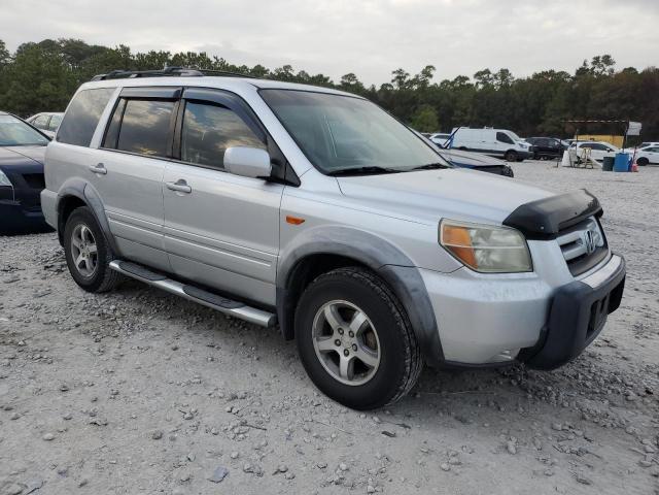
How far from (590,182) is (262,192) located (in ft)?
60.5

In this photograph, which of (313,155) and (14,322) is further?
(14,322)

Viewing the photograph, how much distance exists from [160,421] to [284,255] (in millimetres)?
1121

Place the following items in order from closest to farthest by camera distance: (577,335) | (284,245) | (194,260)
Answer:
(577,335)
(284,245)
(194,260)

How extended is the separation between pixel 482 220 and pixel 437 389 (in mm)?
1222

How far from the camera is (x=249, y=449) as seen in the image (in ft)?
8.86

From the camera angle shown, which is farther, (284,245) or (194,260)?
(194,260)

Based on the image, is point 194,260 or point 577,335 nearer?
point 577,335

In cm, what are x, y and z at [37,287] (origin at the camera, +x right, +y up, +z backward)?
(-268, -36, -499)

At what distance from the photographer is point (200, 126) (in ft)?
12.3

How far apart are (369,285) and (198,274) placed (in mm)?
1486

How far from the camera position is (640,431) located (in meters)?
2.94

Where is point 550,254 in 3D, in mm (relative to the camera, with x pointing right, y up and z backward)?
(1081, -33, -2660)

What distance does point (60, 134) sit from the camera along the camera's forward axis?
16.4ft

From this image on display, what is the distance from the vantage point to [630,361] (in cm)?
379

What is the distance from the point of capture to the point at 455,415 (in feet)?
10.1

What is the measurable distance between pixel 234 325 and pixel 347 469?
1924mm

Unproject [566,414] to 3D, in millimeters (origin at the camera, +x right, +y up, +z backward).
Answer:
(1354, -949, -3100)

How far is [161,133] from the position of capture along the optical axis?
3.97 meters

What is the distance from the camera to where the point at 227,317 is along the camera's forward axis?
4.41 m

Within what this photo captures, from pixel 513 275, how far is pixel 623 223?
8411 mm

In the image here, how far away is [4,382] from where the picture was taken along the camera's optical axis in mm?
3277

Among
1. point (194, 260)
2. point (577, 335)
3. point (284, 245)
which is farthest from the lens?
point (194, 260)
